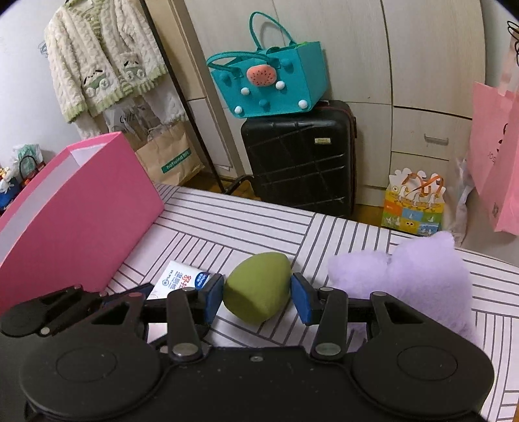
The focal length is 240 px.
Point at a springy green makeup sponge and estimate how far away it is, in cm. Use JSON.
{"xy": [256, 289], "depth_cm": 13.0}
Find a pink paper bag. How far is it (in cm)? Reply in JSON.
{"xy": [80, 217], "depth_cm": 18.0}
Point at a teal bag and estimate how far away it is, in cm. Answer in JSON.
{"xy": [272, 81], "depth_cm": 58.9}
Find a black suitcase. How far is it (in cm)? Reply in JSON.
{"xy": [301, 155], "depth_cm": 71.7}
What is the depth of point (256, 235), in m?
0.21
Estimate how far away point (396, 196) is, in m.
0.78
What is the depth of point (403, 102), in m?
0.62
